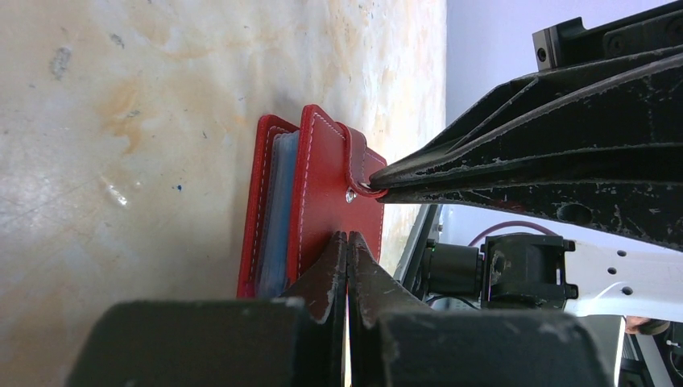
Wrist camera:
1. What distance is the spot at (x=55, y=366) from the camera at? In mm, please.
Roughly 67 mm.
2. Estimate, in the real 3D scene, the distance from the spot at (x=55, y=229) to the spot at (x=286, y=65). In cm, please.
Around 9.3 cm.
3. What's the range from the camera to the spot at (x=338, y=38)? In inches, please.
Somewhere near 6.8 in.
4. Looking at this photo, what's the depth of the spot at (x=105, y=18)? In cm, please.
Close to 7.0 cm.
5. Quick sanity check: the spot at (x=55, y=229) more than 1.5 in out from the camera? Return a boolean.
true
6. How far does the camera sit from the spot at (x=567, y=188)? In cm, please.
Depth: 10.8 cm.
